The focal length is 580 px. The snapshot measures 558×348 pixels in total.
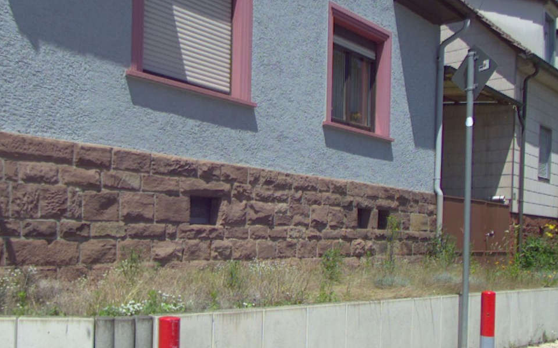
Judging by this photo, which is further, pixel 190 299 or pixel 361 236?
pixel 361 236

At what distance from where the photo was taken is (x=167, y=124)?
6268 millimetres

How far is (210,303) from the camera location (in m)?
4.50

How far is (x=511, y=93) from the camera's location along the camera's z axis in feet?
46.2

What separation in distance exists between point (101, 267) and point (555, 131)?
580 inches

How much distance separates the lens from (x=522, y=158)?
1496 centimetres

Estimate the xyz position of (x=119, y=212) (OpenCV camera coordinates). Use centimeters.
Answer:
(-160, 37, 565)

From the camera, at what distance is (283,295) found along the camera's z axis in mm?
5227

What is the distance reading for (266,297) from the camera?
5.20 metres

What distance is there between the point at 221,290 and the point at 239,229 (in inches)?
81.6

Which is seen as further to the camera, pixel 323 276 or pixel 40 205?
pixel 323 276

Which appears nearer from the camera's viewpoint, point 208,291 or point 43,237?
point 43,237

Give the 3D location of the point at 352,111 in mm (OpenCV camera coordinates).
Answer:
(1167, -976, 9986)

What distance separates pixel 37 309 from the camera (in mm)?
3757

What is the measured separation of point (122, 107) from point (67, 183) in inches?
40.9

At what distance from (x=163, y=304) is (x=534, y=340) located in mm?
5345

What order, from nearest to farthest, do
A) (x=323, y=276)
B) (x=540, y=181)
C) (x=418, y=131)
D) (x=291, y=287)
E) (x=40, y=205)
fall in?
1. (x=40, y=205)
2. (x=291, y=287)
3. (x=323, y=276)
4. (x=418, y=131)
5. (x=540, y=181)

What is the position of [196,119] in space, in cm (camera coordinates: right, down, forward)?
(-94, -60, 663)

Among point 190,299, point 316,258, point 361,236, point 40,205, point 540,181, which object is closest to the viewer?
point 190,299

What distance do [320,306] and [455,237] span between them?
6637 millimetres

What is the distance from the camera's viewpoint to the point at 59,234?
5107mm

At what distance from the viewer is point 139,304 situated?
13.6 feet

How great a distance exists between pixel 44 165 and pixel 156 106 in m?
1.52
